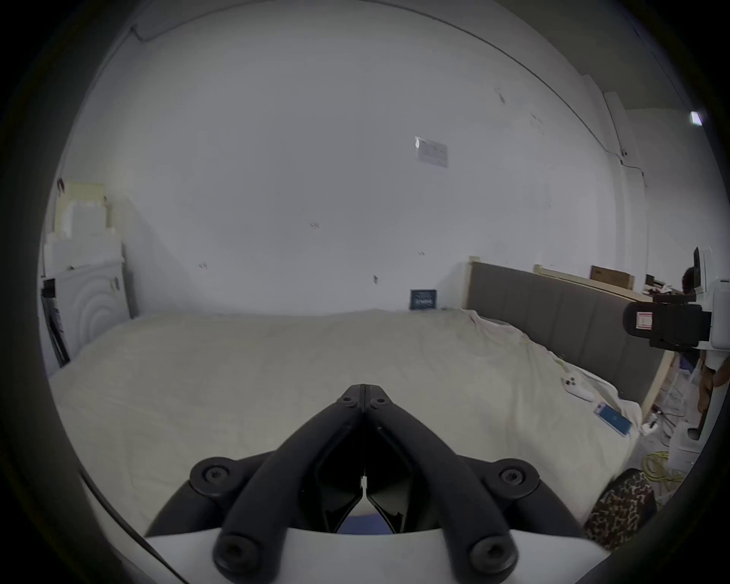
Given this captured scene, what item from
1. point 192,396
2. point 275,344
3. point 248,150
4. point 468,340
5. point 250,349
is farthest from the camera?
point 248,150

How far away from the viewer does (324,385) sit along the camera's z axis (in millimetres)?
533

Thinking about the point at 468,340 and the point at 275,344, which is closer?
the point at 275,344

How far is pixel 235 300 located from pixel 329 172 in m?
0.852

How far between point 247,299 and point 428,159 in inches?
51.58

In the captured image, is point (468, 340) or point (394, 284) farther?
point (394, 284)

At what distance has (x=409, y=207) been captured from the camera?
1.141m

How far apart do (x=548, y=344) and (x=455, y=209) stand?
3.052 ft

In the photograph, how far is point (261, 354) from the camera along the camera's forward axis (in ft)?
2.125

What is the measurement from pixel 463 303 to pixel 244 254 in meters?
1.333

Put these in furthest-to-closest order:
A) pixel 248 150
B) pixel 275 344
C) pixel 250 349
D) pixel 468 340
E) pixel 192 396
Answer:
pixel 248 150 > pixel 468 340 > pixel 275 344 > pixel 250 349 > pixel 192 396

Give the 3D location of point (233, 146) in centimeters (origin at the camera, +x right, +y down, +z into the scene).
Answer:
(-71.6, -79.6, 84.8)

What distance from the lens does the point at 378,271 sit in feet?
3.895

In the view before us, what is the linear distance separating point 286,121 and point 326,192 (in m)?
0.494

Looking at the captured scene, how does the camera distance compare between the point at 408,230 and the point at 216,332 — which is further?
the point at 408,230

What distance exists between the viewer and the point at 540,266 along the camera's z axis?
147.5cm

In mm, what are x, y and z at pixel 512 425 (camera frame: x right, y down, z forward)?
(346, 312, 368)

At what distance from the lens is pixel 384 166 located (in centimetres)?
105.6

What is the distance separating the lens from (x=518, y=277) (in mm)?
834

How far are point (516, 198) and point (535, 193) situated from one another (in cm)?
30.3

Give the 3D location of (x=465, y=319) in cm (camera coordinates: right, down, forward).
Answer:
(51.1, 13.8, 102.9)

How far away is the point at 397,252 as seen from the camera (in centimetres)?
118.5

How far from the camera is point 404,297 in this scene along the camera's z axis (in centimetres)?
125.5
